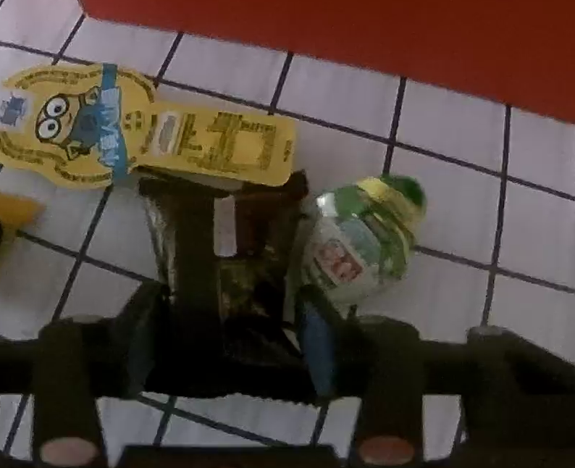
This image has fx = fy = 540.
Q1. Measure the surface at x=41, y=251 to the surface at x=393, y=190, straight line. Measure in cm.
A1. 12.3 centimetres

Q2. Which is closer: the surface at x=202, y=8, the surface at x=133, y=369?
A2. the surface at x=133, y=369

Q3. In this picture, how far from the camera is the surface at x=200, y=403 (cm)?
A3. 16.7 centimetres

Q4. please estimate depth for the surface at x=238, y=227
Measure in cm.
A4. 14.6 centimetres

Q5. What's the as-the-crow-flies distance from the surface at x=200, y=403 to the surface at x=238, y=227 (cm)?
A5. 6.2 centimetres

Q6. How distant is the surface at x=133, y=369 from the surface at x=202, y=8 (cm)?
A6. 14.8 centimetres

